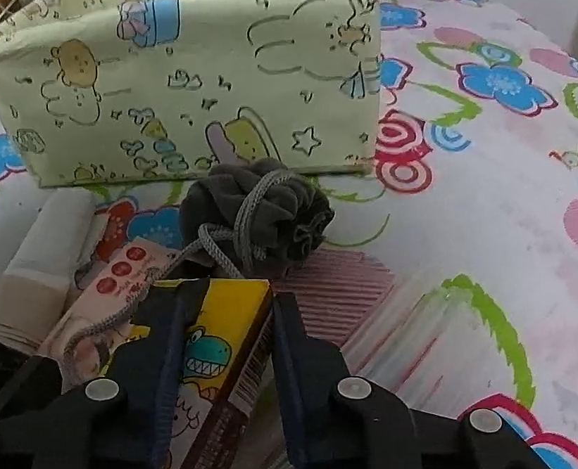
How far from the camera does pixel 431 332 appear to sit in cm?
15.5

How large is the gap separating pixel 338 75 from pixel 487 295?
112 mm

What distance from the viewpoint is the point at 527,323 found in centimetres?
15.3

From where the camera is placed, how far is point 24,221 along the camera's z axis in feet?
0.69

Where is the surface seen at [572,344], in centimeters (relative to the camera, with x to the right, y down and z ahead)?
(11.5, 4.6, 14.4)

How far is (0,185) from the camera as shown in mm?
233

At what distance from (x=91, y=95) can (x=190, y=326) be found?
5.10 inches

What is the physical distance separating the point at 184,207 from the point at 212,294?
2.61 inches

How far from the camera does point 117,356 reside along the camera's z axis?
87mm

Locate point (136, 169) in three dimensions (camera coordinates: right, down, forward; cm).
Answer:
(-7.8, -3.3, 21.3)

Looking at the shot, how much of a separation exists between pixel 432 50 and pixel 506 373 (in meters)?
0.28

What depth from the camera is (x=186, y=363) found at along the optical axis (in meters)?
0.10

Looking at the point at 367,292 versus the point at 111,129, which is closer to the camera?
the point at 367,292

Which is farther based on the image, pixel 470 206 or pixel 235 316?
pixel 470 206

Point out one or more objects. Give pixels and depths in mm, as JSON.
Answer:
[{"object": "yellow cartoon-printed pack", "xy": [216, 349], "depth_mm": 105}, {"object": "pink pack", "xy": [124, 286], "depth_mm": 164}, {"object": "grey drawstring pouf", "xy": [258, 216], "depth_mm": 156}]

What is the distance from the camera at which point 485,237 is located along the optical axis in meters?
0.19

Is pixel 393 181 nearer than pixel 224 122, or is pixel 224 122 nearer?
pixel 224 122

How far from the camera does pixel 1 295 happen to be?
0.506 ft
